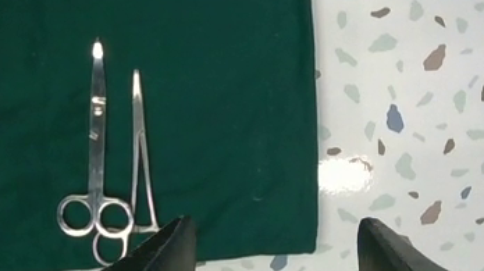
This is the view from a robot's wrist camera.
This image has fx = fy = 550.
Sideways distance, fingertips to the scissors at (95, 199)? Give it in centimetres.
The sideways correction needed to align the end effector with the scissors at (95, 199) is 12.9 centimetres to the left.
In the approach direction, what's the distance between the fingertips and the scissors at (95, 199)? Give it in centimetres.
Ignoring sideways offset, the scissors at (95, 199) is ahead of the fingertips along the tool axis by 14.5 centimetres.
